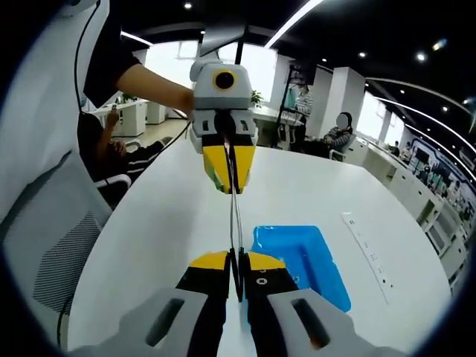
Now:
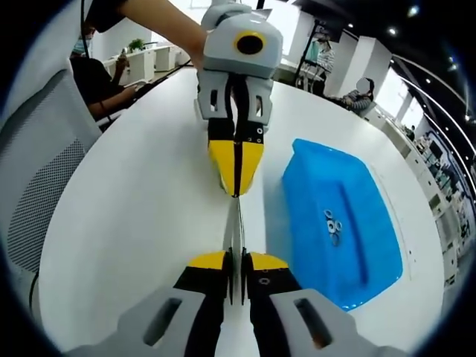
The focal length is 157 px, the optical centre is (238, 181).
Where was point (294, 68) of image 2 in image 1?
[275, 117]
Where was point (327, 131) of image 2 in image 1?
[297, 194]
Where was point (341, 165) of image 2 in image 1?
[297, 234]
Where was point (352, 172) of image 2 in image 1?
[309, 236]
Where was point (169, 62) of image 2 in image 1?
[160, 115]
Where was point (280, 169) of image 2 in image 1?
[250, 243]
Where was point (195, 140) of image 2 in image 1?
[187, 225]
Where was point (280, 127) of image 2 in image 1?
[253, 203]
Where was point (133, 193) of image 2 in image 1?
[149, 265]
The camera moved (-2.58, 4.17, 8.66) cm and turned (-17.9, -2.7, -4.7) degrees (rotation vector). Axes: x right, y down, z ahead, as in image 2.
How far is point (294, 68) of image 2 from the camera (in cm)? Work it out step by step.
Match in image 1: (275, 117)
Lens distortion: too large to triangulate
Depth by eye ≈ 150.4 cm
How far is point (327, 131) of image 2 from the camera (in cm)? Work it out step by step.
Match in image 1: (297, 194)
Lens distortion: too large to triangulate
Depth by eye ≈ 32.5 cm
